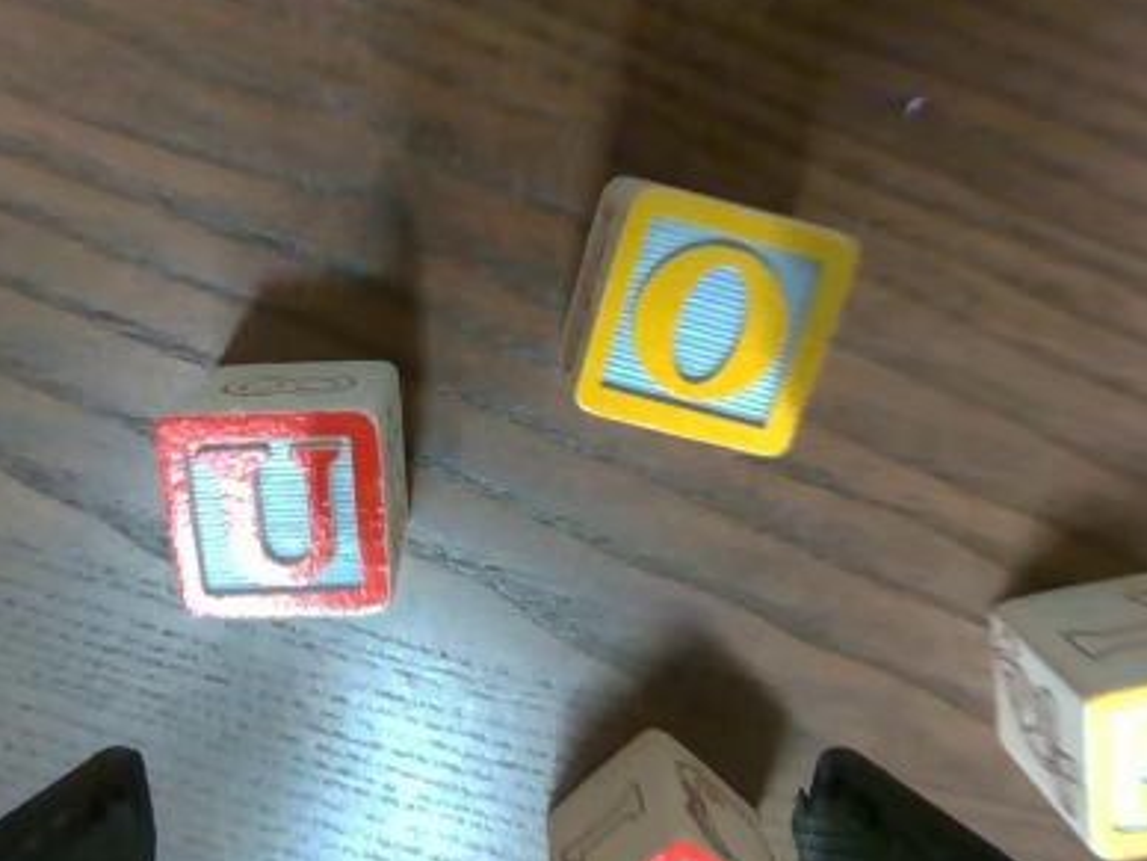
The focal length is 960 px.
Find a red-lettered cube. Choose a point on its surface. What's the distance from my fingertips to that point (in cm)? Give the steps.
Where the fingertips would meet: at (459, 804), depth ≈ 9.5 cm
Red-lettered cube: at (279, 451), depth ≈ 12.8 cm
Ahead = object depth − fingertip depth = 12.8 − 9.5 = 3.3 cm
Right of the fingertips ≈ -2.4 cm
Down from the fingertips ≈ -3.5 cm
Total distance = √(ahead² + right² + down²) = √(3.3² + (-2.4)² + (-3.5)²) = 5.4 cm
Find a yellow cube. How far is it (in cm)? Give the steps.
Pixel: (713, 276)
Edges: (675, 432), (734, 206)
Apparent size = √((734 − 675)² + (432 − 206)²) = 234 px
Real size ≈ 2.9 cm
Depth = focal length × real size / apparent size = 960 × 2.9 / 234 = 11.9 cm
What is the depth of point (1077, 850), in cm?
18.2
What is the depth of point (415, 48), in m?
0.140
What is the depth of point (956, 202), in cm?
14.6
